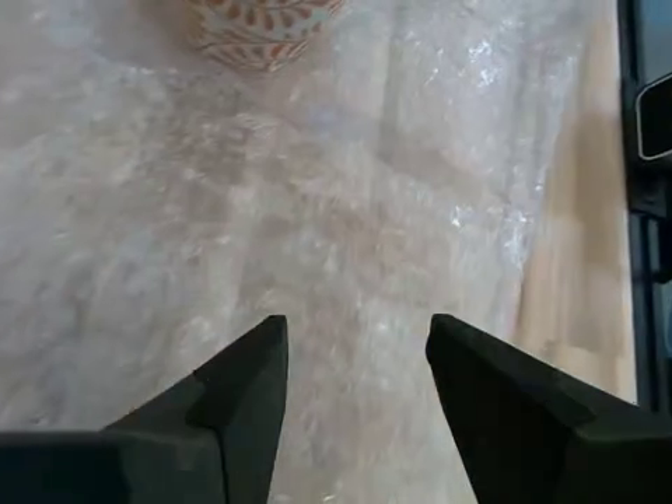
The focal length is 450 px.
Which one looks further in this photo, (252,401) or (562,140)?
(562,140)

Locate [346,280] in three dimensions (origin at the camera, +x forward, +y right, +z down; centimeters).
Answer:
(18.0, 0.4, 1.1)

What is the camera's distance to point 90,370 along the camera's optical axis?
138 millimetres

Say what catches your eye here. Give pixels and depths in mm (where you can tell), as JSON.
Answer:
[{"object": "bubble wrap sheet", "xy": [290, 240], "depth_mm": 176}, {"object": "wooden table", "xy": [578, 266], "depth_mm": 232}, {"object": "orange-patterned mug", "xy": [259, 28]}]

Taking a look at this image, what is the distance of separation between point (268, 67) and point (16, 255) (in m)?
0.118

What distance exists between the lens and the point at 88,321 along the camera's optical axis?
142mm

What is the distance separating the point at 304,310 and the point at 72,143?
10.1cm

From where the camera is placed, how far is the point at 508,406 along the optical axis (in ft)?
0.234

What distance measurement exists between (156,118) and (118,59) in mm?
27

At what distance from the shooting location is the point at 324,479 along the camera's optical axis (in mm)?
156

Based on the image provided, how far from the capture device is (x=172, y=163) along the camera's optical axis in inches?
6.54

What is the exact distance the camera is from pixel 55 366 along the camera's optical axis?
0.443 feet

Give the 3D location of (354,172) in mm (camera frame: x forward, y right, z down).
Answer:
(196, 8, -34)

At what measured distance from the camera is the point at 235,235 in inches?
6.60

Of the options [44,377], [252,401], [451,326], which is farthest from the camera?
[44,377]

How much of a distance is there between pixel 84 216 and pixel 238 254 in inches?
2.09

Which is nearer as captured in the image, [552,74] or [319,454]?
[319,454]

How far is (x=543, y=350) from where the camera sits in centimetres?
20.7
